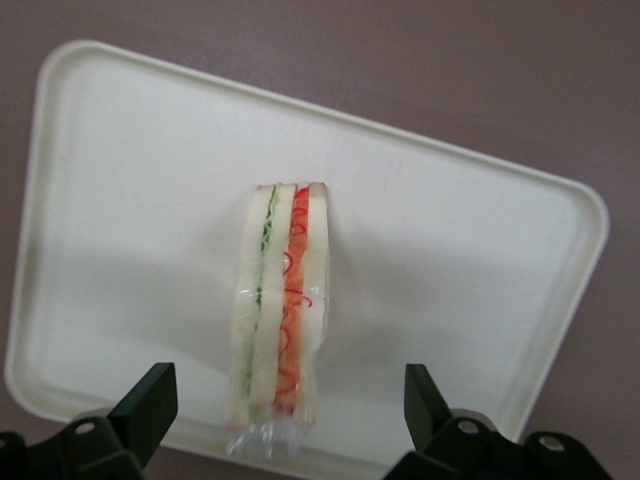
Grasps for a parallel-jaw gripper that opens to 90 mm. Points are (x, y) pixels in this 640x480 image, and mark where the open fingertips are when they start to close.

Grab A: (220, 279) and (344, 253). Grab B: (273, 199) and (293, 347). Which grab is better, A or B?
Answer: A

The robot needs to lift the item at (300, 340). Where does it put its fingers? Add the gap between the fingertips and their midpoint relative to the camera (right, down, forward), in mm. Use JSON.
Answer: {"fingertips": [[219, 308], [345, 310]], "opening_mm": 72, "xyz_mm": [-23, 37, 220]}

